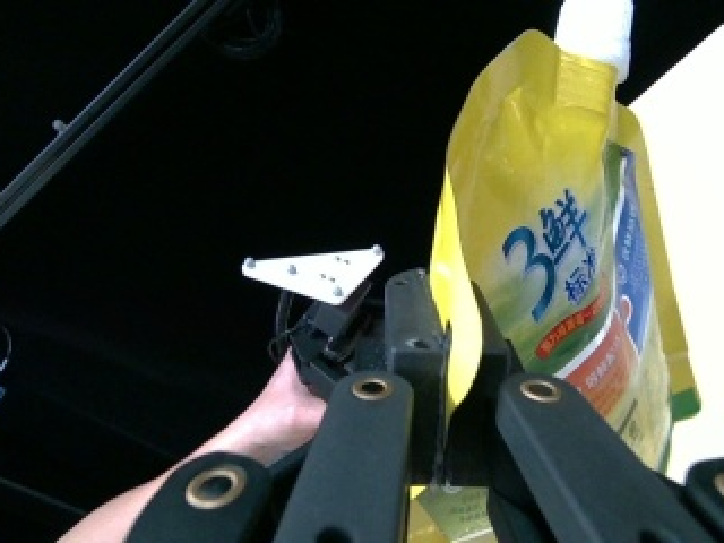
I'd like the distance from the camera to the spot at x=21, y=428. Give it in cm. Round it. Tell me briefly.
It's about 111 centimeters away.
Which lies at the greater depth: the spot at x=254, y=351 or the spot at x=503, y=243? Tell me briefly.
The spot at x=254, y=351 sits farther back.
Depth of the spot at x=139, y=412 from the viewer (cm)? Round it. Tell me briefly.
Maybe 118 centimeters.
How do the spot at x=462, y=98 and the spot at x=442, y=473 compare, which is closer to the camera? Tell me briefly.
The spot at x=442, y=473 is in front.
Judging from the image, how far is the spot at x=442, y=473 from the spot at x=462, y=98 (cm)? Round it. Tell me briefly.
105 centimeters
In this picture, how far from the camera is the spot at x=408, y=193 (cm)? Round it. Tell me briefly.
It's 110 centimeters away.
